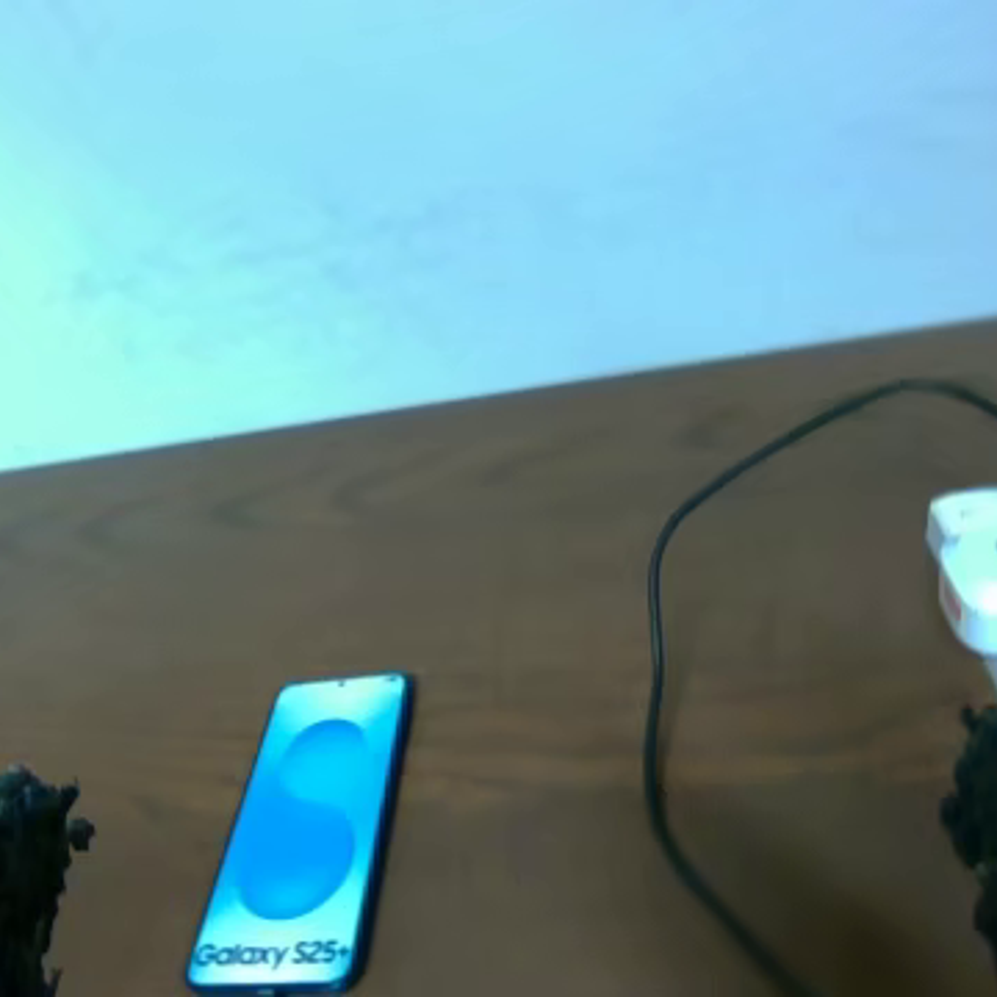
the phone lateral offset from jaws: left: 7cm
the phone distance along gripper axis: 20cm
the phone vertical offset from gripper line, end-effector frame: down: 23cm
